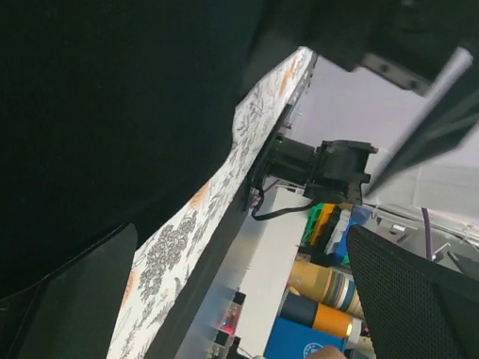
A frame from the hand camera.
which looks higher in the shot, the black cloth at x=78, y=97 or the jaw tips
The black cloth at x=78, y=97.
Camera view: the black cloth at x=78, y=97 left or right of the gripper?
Left.
